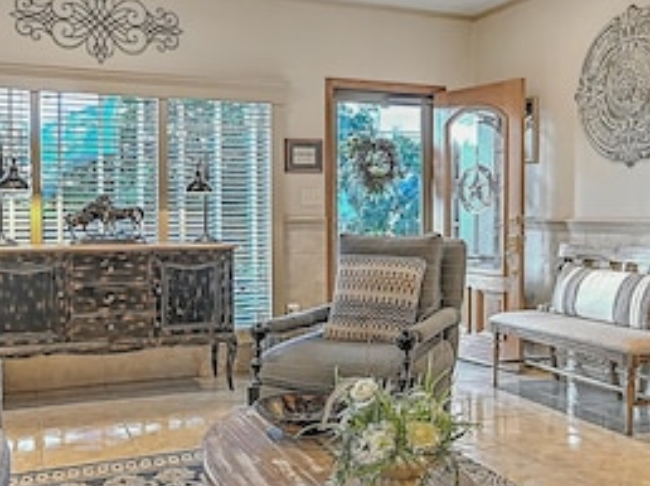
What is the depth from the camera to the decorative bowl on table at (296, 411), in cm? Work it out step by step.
Opposite edges: (253, 406), (327, 408)
Real size across the line of sight ~ 23.4 cm
Size in the image = sqrt((327 - 253)**2 + (408 - 406)**2) = 74 px
Focal length ~ 770 px
Distance = focal length * real size / size in the image = 770 * 23.4 / 74 = 243.5 cm
